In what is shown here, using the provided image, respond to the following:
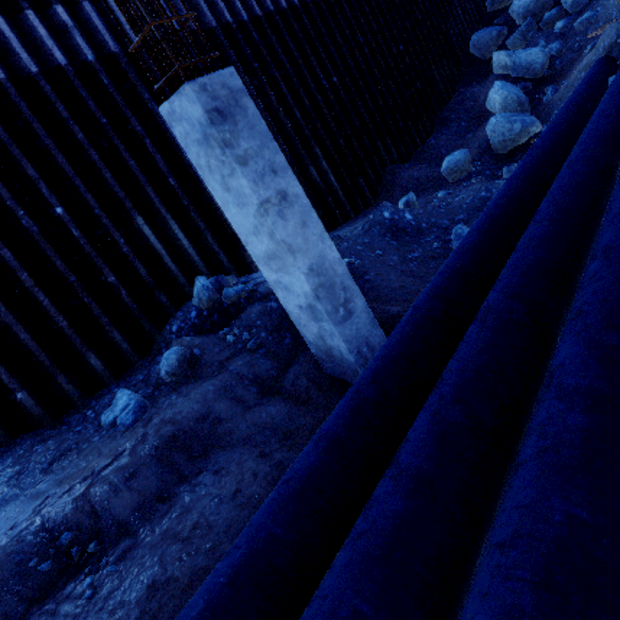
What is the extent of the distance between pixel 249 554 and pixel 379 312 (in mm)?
3616

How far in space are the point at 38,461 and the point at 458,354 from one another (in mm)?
5610

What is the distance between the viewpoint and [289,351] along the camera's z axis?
253 inches

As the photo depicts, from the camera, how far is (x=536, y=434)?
8.17 ft

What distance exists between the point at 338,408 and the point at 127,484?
9.03ft

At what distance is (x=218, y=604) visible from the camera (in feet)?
8.99

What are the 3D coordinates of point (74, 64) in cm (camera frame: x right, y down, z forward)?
(-401, -424, 800)

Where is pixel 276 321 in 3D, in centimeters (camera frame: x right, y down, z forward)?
(-46, 15, 684)

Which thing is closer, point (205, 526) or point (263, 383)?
point (205, 526)

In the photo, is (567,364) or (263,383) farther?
(263,383)

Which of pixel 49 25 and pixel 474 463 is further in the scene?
pixel 49 25

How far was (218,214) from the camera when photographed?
30.8 ft

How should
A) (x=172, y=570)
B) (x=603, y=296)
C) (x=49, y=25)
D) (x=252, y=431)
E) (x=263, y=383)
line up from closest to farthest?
(x=603, y=296)
(x=172, y=570)
(x=252, y=431)
(x=263, y=383)
(x=49, y=25)

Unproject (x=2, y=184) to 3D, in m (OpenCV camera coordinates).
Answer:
(-4.50, -1.88, 7.08)

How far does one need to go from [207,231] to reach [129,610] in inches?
253

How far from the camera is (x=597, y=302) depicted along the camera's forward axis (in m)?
3.05

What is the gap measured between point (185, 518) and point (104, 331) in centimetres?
411

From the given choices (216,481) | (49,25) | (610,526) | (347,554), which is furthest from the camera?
(49,25)

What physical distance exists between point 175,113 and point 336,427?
3.31 metres

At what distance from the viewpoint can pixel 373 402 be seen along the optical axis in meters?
3.61

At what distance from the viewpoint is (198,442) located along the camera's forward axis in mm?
5492

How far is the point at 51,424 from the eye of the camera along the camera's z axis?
7.25 metres

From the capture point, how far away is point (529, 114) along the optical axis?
11581 mm
